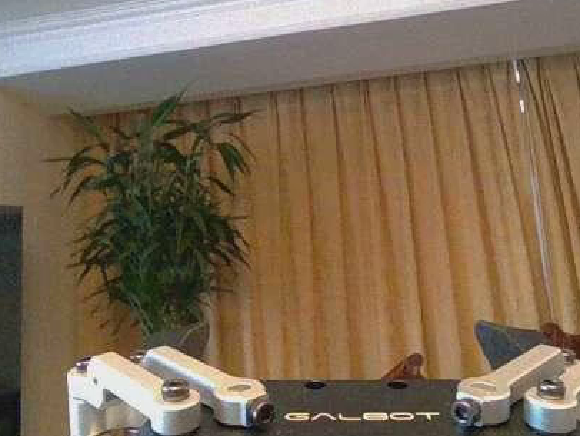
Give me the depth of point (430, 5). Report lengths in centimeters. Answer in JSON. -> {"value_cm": 226.7}
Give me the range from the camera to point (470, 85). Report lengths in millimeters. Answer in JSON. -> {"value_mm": 2991}
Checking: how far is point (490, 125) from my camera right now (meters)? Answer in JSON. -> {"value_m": 2.933}
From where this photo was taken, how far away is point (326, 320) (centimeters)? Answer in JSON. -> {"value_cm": 293.0}
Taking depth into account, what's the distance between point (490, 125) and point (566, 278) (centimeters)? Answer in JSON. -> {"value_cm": 87.3}
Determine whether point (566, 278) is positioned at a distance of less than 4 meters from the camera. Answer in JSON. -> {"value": true}
